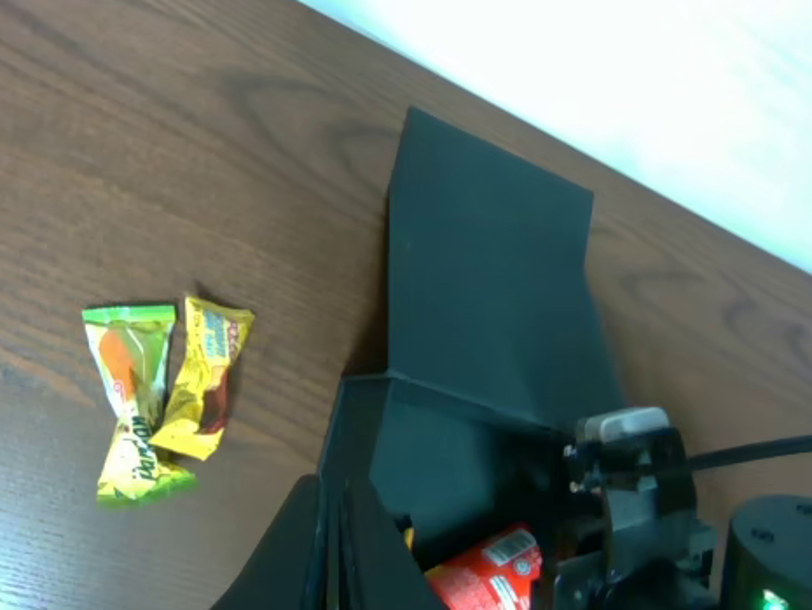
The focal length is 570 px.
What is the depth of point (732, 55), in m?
0.421
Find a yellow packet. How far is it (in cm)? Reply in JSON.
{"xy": [219, 325], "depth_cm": 36.7}
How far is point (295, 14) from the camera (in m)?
0.460
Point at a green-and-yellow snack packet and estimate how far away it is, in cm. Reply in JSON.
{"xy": [142, 478], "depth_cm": 33.7}
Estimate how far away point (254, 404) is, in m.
0.399
